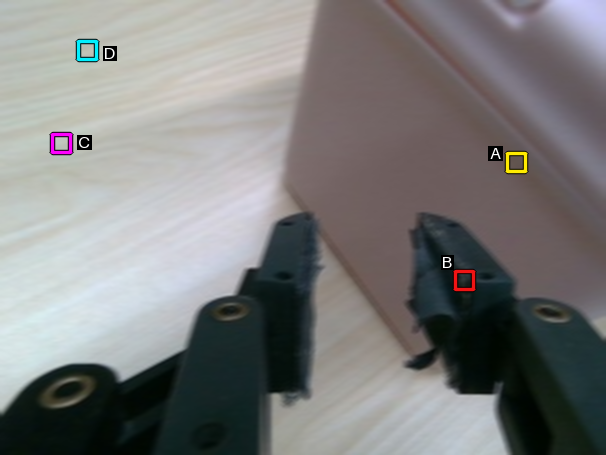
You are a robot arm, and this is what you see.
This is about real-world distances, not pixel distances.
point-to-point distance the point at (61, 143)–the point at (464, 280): 22.2 centimetres
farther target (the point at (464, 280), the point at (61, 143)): the point at (61, 143)
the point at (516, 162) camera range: 10.6 centimetres
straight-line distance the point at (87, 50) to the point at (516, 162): 26.1 centimetres
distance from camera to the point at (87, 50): 26.0 centimetres
